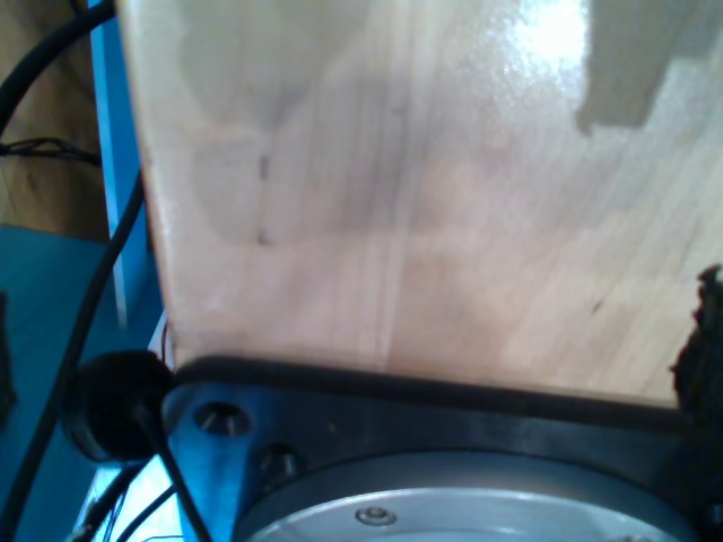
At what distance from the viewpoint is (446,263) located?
116mm

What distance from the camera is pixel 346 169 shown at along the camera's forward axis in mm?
105

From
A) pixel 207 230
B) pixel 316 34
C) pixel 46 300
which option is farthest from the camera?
pixel 46 300

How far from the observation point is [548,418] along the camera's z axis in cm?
13.4

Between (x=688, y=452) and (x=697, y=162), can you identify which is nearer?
(x=697, y=162)

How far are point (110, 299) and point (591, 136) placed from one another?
3.920 ft

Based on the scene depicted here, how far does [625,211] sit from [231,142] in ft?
0.200

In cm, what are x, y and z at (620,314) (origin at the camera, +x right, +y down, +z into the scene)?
(4.6, 0.7, 12.1)

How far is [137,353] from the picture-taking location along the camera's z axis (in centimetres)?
15.6

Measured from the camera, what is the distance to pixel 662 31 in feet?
0.289

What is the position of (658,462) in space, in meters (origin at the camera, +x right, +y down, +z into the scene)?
(0.060, 0.038, 0.140)

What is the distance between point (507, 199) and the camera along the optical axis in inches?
4.19

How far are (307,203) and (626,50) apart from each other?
5.0cm

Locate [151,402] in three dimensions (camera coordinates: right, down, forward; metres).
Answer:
(-0.045, 0.027, 0.150)

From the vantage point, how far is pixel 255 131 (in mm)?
102

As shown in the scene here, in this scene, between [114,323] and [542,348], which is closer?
[542,348]

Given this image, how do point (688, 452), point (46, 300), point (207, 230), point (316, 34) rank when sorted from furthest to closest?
point (46, 300) > point (688, 452) > point (207, 230) > point (316, 34)

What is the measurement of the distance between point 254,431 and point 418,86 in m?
0.082

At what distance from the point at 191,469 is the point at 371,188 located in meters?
0.084

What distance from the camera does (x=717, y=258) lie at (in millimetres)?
111

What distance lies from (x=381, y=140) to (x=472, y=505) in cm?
7.8

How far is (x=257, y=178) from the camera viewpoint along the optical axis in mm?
107

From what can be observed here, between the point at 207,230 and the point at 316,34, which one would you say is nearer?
the point at 316,34
